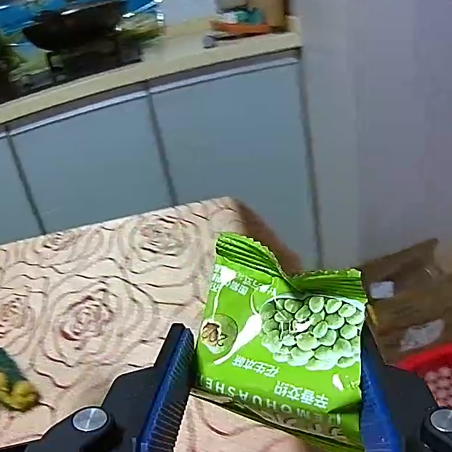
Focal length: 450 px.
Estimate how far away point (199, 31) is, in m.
1.379
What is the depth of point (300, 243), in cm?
134.3
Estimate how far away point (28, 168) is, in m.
0.988
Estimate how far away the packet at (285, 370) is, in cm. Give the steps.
Physical size ~ 4.1 cm
Endpoints: (269, 424), (315, 272)
Size in pixels = sqrt((315 - 269)**2 + (424 - 272)**2) = 159 px
Distance = focal length * physical size / size in pixels = 450 * 4.1 / 159 = 11.6 cm
